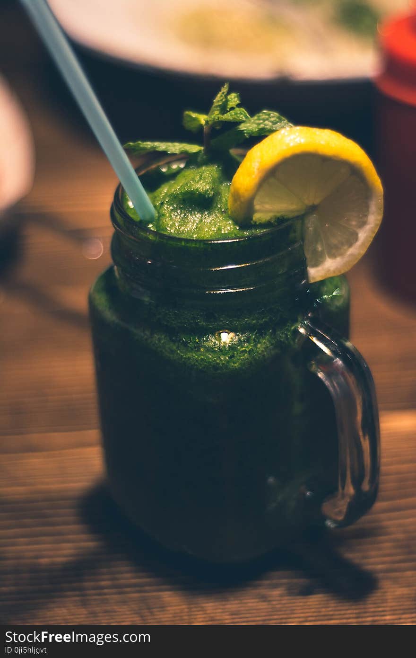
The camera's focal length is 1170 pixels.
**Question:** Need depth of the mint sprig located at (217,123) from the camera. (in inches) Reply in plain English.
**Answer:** The mint sprig located at (217,123) appears at a camera distance of 15.1 inches.

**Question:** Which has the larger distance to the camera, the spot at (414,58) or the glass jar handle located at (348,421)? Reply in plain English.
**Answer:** Seen from the camera, of the spot at (414,58) and the glass jar handle located at (348,421) the further one is the spot at (414,58).

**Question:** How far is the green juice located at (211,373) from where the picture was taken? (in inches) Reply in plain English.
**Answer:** The green juice located at (211,373) sits 14.5 inches from the camera.

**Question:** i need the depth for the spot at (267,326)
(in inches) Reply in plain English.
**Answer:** From where the picture was taken, the spot at (267,326) is about 14.7 inches away.

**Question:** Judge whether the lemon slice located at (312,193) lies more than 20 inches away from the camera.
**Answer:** no

